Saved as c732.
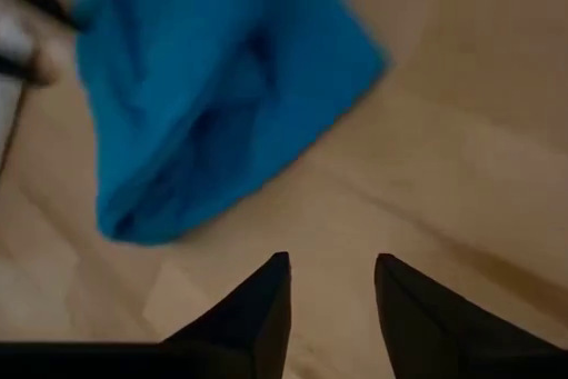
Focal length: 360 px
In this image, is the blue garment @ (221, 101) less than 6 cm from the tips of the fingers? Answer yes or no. No.
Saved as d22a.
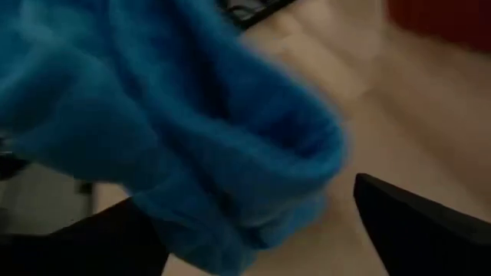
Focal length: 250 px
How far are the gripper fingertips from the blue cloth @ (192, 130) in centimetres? 5.6 cm.
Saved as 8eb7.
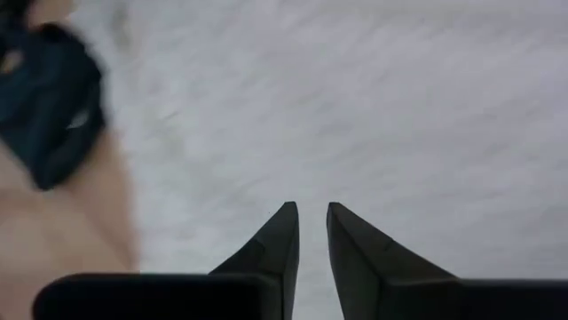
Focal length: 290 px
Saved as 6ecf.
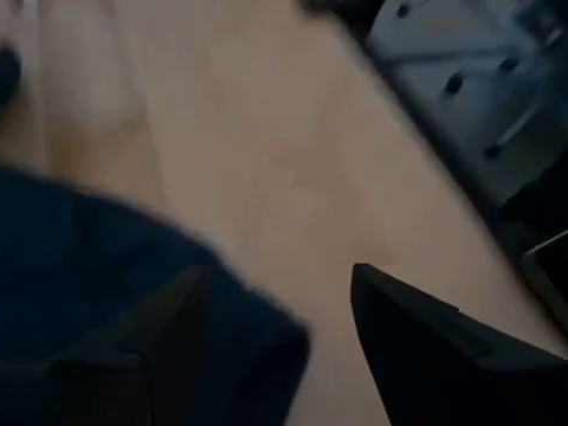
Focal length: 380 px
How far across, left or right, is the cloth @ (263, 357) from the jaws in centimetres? Left by 0.7 cm.
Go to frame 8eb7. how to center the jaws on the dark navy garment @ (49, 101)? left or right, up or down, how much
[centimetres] Left by 28.1 cm, up by 0.5 cm.
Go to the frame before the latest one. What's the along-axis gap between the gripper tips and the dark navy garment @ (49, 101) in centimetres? 23.3 cm.
